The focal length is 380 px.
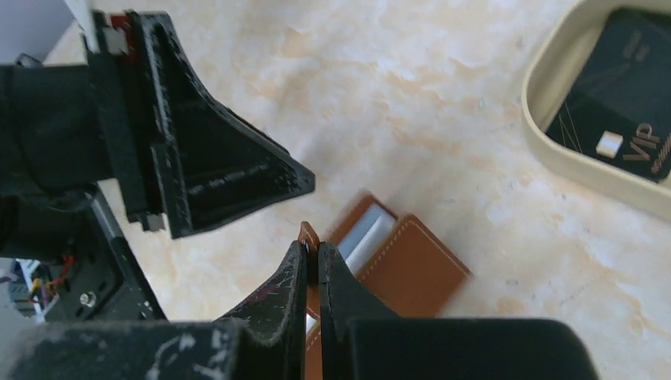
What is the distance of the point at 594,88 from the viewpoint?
205 mm

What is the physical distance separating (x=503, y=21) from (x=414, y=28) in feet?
0.202

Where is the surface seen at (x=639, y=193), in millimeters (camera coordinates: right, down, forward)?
(145, 2, 182)

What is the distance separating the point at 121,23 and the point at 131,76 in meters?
0.021

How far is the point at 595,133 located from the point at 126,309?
37.8 centimetres

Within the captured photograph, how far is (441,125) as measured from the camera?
26.2 cm

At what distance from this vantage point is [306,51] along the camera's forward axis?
32.5cm

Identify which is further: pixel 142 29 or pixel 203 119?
pixel 203 119

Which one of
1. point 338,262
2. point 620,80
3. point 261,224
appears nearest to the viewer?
point 338,262

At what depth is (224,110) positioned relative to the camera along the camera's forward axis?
0.588ft

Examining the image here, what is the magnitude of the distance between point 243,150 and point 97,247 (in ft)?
0.848

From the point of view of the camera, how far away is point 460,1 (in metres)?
0.278

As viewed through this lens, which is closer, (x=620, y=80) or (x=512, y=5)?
(x=620, y=80)

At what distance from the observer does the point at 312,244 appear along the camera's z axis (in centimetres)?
14.0

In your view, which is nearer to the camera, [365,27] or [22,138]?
[22,138]

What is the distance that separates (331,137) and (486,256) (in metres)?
0.139

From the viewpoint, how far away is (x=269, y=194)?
0.214 m

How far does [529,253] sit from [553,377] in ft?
0.707

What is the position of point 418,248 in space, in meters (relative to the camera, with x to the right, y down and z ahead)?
(0.040, 0.029, 0.186)

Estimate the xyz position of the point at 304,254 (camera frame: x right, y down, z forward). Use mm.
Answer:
(-11, 22, 131)

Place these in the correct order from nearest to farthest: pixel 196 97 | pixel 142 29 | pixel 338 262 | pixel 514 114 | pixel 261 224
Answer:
pixel 338 262, pixel 142 29, pixel 196 97, pixel 514 114, pixel 261 224

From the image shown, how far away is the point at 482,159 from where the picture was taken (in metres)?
0.246

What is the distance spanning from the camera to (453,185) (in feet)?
0.819
